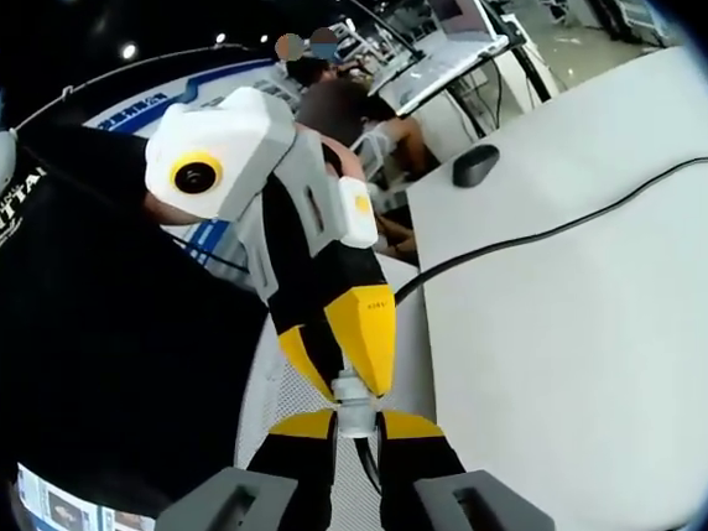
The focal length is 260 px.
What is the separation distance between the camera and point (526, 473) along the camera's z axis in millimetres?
126

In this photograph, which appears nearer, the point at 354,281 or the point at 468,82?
the point at 354,281

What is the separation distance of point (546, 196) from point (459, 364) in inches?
9.24

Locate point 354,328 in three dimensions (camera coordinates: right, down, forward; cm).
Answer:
(0.0, 2.5, 10.1)

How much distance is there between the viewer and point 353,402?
105 mm

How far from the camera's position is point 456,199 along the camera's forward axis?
0.389m

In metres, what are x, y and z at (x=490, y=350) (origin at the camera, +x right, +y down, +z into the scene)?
(0.136, 0.082, 0.225)

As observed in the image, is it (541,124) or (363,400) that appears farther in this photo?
(541,124)

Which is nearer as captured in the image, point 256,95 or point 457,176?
point 256,95

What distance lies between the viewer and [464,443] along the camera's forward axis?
0.185 metres

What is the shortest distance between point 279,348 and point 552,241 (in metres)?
0.324

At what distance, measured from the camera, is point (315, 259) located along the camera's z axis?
117 millimetres

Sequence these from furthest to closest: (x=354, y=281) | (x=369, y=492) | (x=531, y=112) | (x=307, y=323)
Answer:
(x=531, y=112), (x=369, y=492), (x=307, y=323), (x=354, y=281)

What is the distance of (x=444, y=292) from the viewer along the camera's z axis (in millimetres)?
310

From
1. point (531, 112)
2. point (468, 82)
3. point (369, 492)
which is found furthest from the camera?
point (468, 82)

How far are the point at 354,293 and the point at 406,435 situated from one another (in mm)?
58

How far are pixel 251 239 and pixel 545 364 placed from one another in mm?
255

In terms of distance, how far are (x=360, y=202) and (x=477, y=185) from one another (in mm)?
328

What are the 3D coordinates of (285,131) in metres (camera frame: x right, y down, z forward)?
(-0.033, -0.066, 0.114)

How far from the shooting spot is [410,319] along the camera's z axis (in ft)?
1.086

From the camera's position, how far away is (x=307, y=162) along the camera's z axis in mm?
120

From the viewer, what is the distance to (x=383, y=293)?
4.24 inches

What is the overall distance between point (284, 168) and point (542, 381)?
25.4 centimetres
